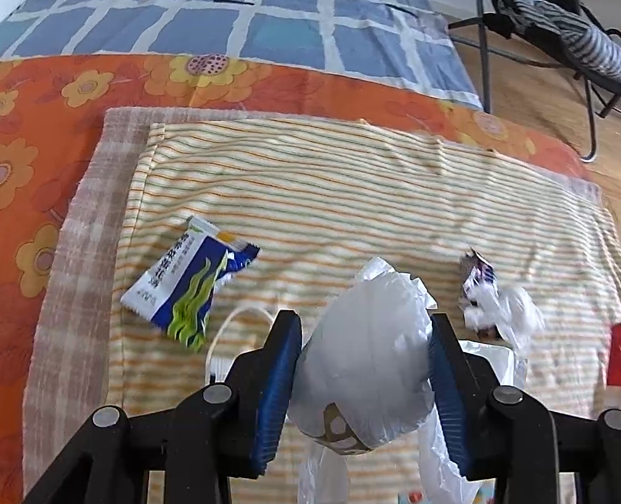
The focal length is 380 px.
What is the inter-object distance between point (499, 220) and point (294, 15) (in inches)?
19.91

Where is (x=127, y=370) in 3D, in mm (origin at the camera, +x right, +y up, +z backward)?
(-130, -84, -237)

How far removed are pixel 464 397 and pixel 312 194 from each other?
0.907 ft

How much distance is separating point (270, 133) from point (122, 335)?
0.231m

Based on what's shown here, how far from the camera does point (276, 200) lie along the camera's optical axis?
325mm

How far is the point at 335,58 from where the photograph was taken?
52.6 cm

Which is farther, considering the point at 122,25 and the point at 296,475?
the point at 122,25

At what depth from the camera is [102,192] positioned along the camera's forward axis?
1.004 feet

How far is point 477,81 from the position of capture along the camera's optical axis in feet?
3.730

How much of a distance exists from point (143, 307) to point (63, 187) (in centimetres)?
17.4

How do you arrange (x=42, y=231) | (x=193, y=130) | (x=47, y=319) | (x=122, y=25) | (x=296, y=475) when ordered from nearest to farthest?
1. (x=296, y=475)
2. (x=47, y=319)
3. (x=42, y=231)
4. (x=193, y=130)
5. (x=122, y=25)

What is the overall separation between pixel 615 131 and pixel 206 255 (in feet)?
5.923

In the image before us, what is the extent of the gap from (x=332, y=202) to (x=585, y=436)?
0.963 ft

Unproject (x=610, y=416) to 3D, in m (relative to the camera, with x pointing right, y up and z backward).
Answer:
(0.065, -0.039, -0.059)

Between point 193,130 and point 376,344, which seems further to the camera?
point 193,130

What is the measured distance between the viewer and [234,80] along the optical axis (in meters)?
0.424

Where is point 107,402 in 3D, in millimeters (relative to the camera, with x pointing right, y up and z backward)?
(-144, -105, -223)

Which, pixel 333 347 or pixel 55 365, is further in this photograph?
pixel 55 365

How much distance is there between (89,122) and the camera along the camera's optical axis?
0.355m

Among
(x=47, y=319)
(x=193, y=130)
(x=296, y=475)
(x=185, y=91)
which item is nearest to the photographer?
(x=296, y=475)

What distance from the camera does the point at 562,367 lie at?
0.296m

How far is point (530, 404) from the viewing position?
6.9cm

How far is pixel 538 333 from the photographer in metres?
0.311
